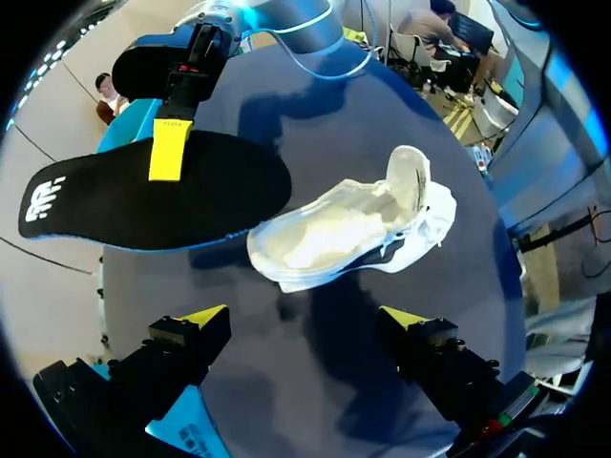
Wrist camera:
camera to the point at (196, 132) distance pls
Around 12.2 cm.
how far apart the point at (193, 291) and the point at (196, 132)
roughly 27.2 cm
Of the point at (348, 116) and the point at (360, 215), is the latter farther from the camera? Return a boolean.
false
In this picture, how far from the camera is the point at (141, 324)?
Roughly 29.3 cm from the viewpoint.
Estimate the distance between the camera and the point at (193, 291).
30.0 cm, roughly.
